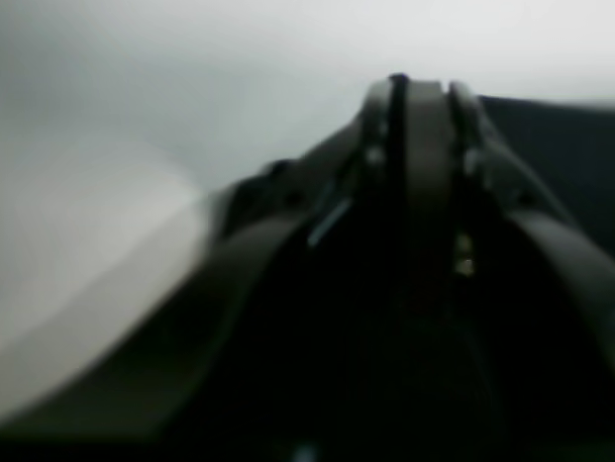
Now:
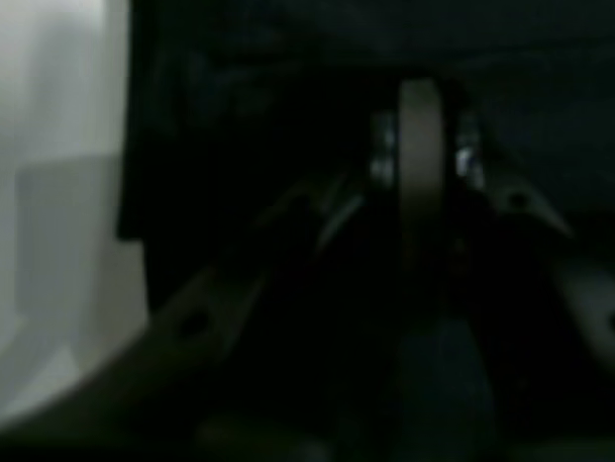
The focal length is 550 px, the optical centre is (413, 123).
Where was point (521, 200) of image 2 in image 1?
on the gripper
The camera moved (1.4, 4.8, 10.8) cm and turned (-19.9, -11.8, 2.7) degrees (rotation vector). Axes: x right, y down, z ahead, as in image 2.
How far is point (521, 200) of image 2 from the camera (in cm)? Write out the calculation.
In image 1: it moves with the camera, so can't triangulate
Depth by eye ≈ 8.7 cm
